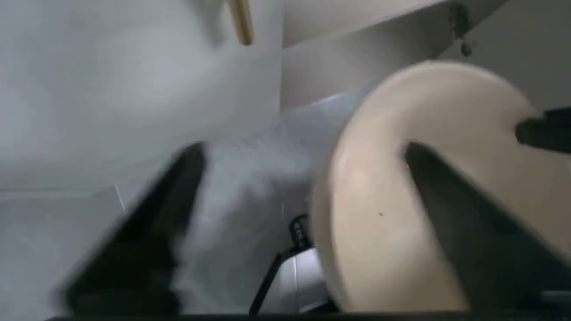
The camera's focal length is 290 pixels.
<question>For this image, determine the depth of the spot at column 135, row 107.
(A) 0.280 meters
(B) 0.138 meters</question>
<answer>(A)</answer>
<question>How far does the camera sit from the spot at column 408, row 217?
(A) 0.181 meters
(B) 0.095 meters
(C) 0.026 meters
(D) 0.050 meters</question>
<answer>(A)</answer>
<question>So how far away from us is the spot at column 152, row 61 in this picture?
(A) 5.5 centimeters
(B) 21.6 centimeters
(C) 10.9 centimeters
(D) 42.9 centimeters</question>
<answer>(B)</answer>
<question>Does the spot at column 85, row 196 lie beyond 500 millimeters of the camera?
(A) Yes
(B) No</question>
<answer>(A)</answer>
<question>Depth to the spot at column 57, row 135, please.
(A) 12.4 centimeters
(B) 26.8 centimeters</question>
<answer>(B)</answer>
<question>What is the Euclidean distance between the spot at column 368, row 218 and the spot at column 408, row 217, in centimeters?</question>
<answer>2.7 centimeters</answer>
